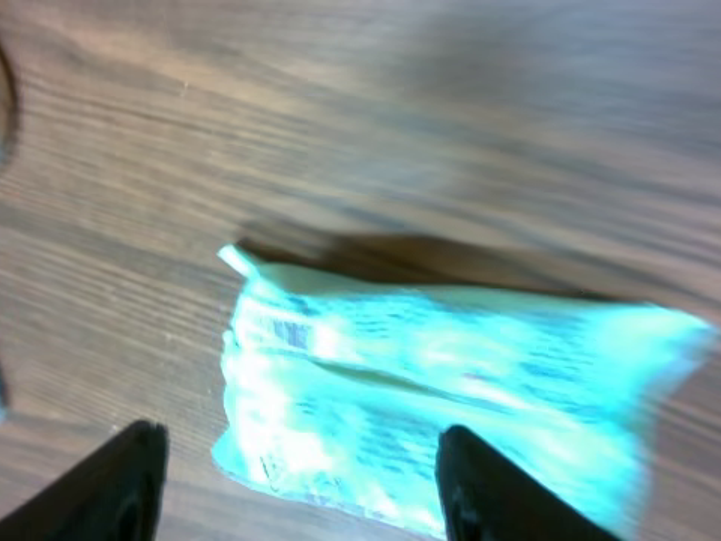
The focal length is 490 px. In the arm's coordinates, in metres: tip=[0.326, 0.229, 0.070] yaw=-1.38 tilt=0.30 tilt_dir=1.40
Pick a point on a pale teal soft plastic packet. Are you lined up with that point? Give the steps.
Pale teal soft plastic packet: pixel (365, 362)
Spot straight below the gripper: (352, 337)
Error right in the image ≈ 0.004 m
Error up in the image ≈ -0.008 m
Image right, in the arm's axes = (cos(yaw), sin(yaw)) = (cos(-1.38), sin(-1.38)) = (0.190, -0.982)
Image up, in the arm's axes = (-sin(yaw), cos(yaw)) = (0.982, 0.190)
Move = error right · image right + error up · image up = 0.004 · (0.190, -0.982) + (-0.008) · (0.982, 0.190) = (-0.007, -0.005) m
New position = tip + move = (0.326, 0.229) + (-0.007, -0.005) = (0.319, 0.224) m
Distance to move = √((-0.007)² + (-0.005)²) = 0.009 m
Lined up (within 0.02 m)? 0.009 < 0.02, so yes
